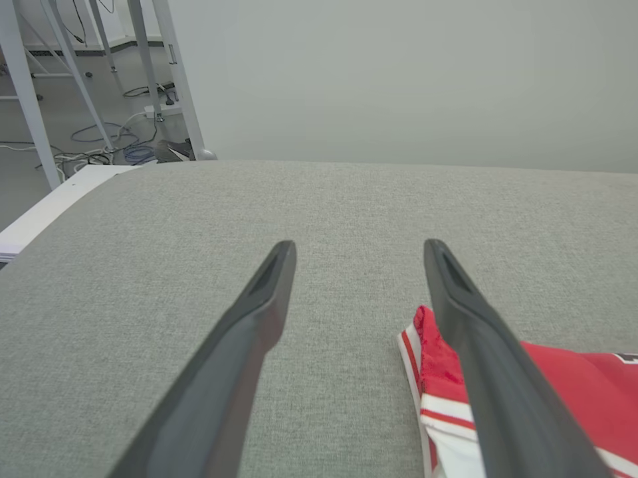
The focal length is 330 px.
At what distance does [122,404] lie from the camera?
0.698 feet

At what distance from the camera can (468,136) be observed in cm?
61.8

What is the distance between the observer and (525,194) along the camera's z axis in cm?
36.9

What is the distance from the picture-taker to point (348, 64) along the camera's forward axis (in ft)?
1.87

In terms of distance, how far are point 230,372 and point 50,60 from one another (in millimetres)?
3149

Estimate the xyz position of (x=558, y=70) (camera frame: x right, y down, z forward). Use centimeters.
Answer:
(41.6, -29.5, 50.9)

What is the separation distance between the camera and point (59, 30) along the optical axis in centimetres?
107.8

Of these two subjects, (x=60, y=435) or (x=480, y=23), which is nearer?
(x=60, y=435)

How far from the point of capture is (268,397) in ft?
0.69

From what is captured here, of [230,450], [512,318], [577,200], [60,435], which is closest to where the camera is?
[230,450]

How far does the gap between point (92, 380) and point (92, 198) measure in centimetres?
27.5

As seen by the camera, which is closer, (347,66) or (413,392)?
(413,392)

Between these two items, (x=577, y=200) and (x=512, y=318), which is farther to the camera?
(x=577, y=200)

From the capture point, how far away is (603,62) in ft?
1.60

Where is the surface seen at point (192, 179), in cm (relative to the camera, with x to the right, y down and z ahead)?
(-16.1, -7.7, 42.6)

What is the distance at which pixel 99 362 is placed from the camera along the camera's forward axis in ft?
0.77

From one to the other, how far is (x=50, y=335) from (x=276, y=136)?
1.773ft

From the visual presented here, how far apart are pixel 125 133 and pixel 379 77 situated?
1.30 m

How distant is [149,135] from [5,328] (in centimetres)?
136.9

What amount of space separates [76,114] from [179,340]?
1906 mm

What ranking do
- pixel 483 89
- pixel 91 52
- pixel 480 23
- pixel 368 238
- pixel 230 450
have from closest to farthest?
pixel 230 450 < pixel 368 238 < pixel 480 23 < pixel 483 89 < pixel 91 52

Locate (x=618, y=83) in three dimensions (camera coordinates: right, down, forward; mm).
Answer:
(530, -276, 503)

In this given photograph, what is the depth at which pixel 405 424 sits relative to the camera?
7.66 inches
